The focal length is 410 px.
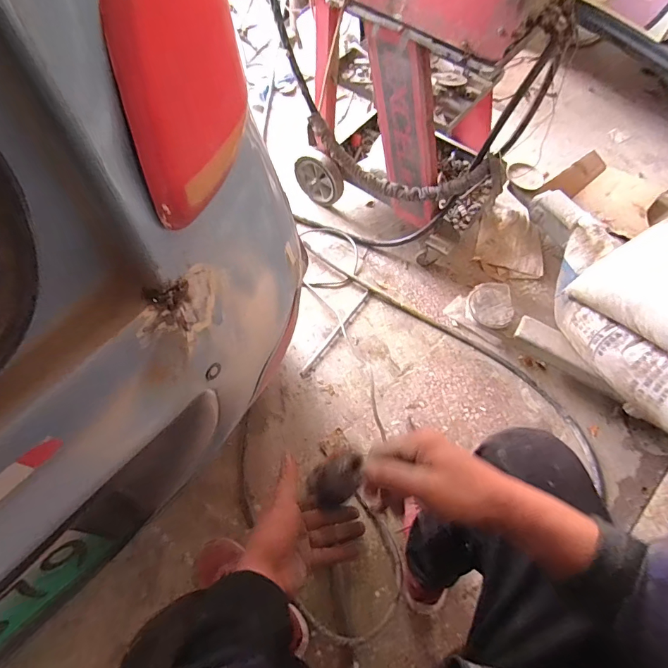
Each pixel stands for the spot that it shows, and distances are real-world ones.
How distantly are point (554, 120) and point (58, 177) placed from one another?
2.019m

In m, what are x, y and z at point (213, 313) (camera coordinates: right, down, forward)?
(-0.144, -0.024, 0.488)

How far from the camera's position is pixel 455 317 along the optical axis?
123.2cm

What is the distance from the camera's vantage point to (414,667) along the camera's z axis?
83.1 centimetres

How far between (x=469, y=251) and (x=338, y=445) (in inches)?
30.39

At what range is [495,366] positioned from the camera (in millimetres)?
1170

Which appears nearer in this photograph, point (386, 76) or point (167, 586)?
point (167, 586)

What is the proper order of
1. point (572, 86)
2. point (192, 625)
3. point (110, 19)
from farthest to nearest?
point (572, 86)
point (192, 625)
point (110, 19)

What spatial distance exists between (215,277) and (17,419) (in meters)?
0.233

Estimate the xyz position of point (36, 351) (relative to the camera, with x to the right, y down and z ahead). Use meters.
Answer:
(-0.267, 0.016, 0.368)

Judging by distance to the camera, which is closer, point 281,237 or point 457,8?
point 281,237

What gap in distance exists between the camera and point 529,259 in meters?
1.357

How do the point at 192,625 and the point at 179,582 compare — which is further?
the point at 179,582

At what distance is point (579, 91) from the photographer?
1.761 m

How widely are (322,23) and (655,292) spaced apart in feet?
3.154

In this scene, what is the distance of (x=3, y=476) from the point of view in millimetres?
379

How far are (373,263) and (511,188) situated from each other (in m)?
0.575

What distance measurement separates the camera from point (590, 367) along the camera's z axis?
3.445 ft

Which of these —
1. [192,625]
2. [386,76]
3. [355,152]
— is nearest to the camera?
[192,625]

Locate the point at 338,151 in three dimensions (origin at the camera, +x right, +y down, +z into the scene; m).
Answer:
(0.013, -0.519, 1.167)

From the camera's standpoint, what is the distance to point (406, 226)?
1.375 m

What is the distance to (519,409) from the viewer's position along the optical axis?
1110mm

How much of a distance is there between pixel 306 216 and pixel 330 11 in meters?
0.583
